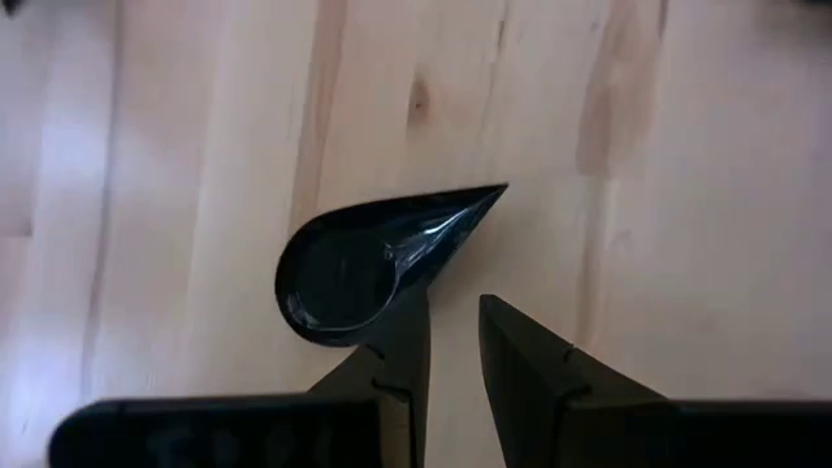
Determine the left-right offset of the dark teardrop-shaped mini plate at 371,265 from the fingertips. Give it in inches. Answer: 1 inch left
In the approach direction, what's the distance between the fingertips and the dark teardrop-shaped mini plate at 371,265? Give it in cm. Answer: 4 centimeters
